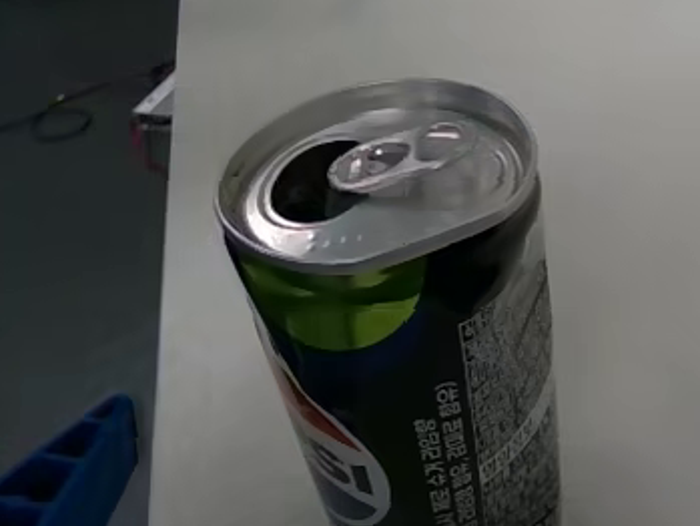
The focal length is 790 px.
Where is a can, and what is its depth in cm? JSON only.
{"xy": [398, 282], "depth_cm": 11.1}
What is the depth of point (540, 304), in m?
0.142
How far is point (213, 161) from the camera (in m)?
0.331
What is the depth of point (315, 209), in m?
0.128
